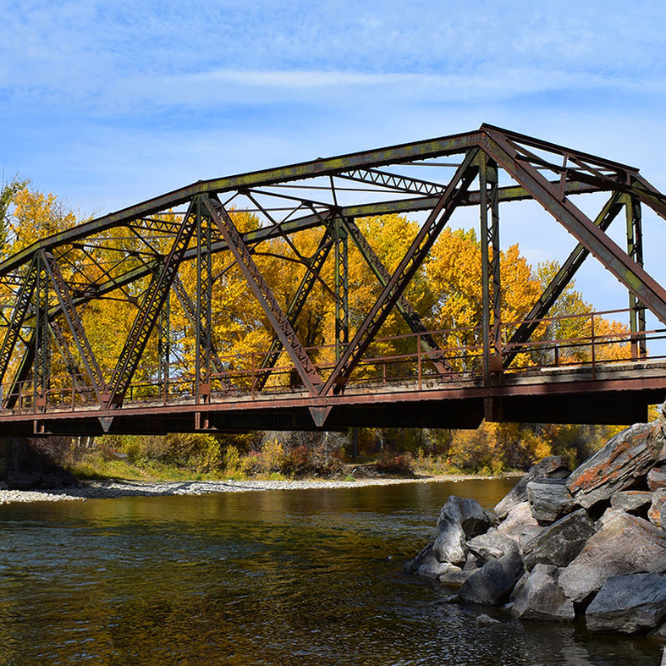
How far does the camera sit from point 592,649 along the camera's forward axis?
42.5 ft

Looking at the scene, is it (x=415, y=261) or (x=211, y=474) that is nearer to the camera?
(x=415, y=261)

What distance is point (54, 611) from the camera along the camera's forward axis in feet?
52.2

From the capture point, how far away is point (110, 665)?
1232 centimetres

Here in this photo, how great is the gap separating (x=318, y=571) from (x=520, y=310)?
125 ft

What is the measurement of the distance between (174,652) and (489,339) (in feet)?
35.0

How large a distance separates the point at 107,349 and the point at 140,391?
3331 mm

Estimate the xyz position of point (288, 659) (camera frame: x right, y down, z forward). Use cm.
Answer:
(-64, 463, 1254)

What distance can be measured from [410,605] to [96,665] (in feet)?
20.5

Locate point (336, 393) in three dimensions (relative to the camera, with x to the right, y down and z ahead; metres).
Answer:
(0.09, 1.63, 23.98)

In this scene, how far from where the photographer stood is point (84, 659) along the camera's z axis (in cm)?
1263

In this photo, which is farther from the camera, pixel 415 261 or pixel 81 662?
pixel 415 261

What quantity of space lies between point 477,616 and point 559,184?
9.70m

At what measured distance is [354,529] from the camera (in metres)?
28.3

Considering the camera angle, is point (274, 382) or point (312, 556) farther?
point (274, 382)

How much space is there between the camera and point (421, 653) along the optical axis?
1279cm

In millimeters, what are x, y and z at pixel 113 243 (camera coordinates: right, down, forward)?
(-14695, -6014, 58738)

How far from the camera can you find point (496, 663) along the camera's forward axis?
40.1 feet

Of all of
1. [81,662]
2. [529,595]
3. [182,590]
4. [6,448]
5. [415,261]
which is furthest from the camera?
[6,448]

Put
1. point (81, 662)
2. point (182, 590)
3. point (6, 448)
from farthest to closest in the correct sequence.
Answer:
point (6, 448)
point (182, 590)
point (81, 662)

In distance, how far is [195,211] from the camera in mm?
27886

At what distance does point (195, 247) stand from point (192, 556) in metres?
18.4

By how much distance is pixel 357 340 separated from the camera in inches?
867
